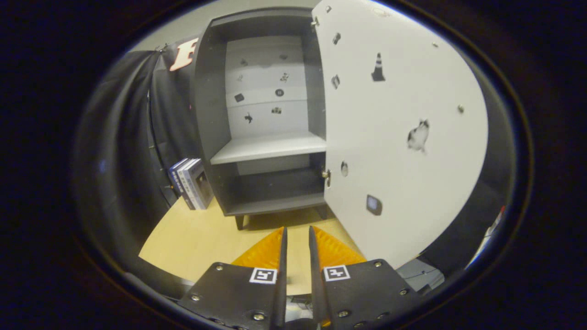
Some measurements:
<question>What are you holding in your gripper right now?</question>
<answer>I'm not holding anything; there is nothing between my gripper fingers.</answer>
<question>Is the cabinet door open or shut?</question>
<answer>The cabinet door is wide open.</answer>
<question>At what distance from the camera does the spot at (320, 198) appear? [inches] Just the number.</question>
<answer>19.6</answer>
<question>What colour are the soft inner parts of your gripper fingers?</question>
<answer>Orange-yellow</answer>
<question>what is distance of the spot at (206, 198) to the camera
[inches] Just the number.</question>
<answer>25.5</answer>
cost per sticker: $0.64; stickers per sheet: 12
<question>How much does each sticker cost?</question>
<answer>Each sticker costs $0.64.</answer>
<question>Depth ordering question: the spot at (373, 122) in front of the table @ (202, 238) relative to the camera? Return a boolean.</question>
<answer>true</answer>
